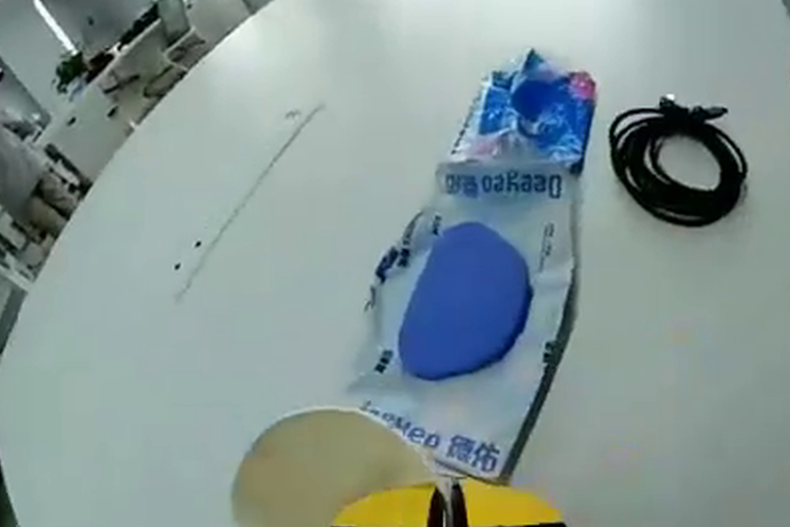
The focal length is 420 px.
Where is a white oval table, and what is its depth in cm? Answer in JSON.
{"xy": [195, 341], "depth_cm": 32.6}
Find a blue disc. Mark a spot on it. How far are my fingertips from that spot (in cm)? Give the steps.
Where the fingertips would meet: at (440, 460), depth ≈ 12.4 cm
Blue disc: at (466, 301), depth ≈ 26.1 cm
Forward = object depth − fingertip depth = 26.1 − 12.4 = 13.7 cm
Right of the fingertips ≈ 1.3 cm
Down from the fingertips ≈ -4.8 cm
Total distance = √(forward² + right² + down²) = √(13.7² + 1.3² + (-4.8)²) = 14.6 cm
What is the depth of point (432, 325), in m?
0.26
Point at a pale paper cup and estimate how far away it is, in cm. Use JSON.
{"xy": [319, 481], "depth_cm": 11.2}
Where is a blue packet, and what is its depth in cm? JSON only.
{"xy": [532, 111], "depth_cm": 33.1}
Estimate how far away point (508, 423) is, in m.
0.22
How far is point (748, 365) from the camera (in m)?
0.20
